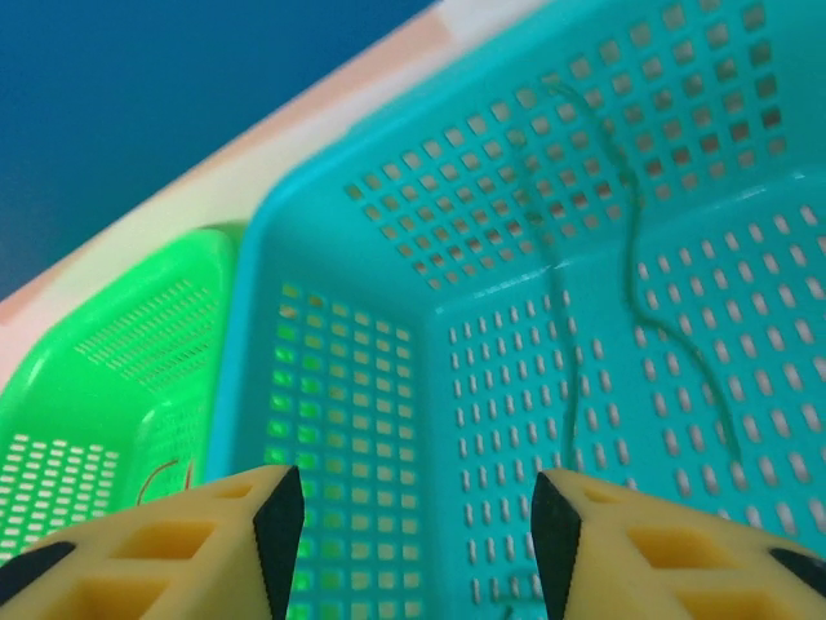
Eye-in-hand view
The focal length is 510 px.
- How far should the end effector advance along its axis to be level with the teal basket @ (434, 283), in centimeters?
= 17.4
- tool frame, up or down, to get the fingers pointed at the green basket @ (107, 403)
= down
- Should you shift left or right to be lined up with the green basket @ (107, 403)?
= left
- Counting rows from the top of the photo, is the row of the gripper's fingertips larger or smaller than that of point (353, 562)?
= smaller
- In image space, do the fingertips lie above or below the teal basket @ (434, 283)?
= below
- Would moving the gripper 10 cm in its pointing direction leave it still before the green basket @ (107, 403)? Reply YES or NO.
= YES
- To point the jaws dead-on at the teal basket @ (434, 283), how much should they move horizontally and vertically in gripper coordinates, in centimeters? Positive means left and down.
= (-0.9, 3.4)
